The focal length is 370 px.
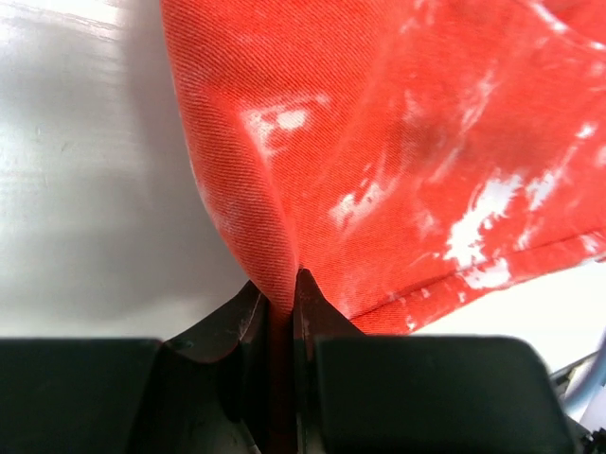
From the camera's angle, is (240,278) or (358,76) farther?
(240,278)

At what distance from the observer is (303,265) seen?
15.5cm

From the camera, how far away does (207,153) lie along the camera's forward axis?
0.354ft

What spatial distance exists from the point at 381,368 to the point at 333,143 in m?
0.118

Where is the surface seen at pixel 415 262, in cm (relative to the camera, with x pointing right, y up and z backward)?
(6.4, -1.6, -20.3)

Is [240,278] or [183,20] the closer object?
[183,20]

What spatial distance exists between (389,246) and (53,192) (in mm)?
144

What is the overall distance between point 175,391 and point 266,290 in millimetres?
63

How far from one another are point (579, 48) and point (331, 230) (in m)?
0.169

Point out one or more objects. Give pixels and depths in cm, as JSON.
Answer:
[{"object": "cloth", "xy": [282, 284], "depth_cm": 11.0}, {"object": "speckled trousers", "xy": [407, 132], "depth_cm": 16.3}]

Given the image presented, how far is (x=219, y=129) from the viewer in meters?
0.108

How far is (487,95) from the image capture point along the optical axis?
0.587 ft

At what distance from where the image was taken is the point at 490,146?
0.663ft

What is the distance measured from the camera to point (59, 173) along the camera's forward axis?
0.123 m

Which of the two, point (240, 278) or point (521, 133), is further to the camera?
point (521, 133)

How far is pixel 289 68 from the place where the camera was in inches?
4.53

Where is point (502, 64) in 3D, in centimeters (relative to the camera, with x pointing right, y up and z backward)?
(9.7, 8.0, -17.4)

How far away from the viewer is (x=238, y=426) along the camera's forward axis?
0.073 meters
